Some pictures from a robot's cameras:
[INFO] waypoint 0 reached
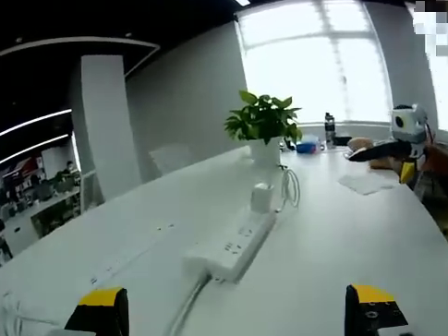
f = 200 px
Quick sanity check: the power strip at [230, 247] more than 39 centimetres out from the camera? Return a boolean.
false
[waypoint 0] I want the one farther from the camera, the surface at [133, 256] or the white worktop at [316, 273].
the surface at [133, 256]
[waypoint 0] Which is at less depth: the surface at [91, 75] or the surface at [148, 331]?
the surface at [148, 331]
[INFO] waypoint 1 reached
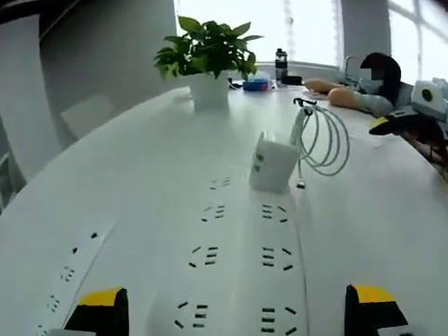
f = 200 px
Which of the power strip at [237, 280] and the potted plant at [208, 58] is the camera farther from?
the potted plant
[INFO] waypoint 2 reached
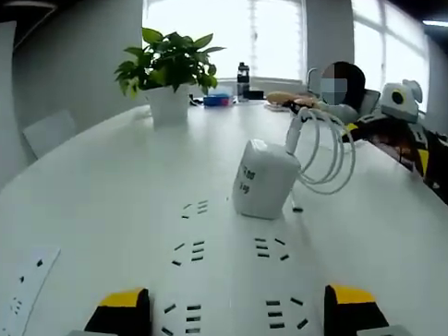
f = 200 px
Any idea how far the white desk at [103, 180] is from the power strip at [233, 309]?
29 centimetres
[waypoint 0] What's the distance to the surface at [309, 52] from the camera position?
188 centimetres
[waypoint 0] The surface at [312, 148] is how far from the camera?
105 centimetres
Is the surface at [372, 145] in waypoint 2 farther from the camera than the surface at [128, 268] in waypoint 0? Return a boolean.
true
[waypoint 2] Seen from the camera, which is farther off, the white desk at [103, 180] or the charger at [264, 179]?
the white desk
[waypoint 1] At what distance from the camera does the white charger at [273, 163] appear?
17 centimetres
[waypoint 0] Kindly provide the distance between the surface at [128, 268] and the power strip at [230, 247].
19 centimetres
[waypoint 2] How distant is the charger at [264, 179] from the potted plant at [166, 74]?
52 centimetres
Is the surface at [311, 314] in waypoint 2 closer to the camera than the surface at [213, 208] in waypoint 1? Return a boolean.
true
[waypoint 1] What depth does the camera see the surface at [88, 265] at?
15 centimetres
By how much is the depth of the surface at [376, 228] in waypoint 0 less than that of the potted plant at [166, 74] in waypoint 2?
25 centimetres
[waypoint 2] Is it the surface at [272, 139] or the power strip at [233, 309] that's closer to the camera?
the power strip at [233, 309]
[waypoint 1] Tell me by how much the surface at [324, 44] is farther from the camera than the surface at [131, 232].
142 centimetres
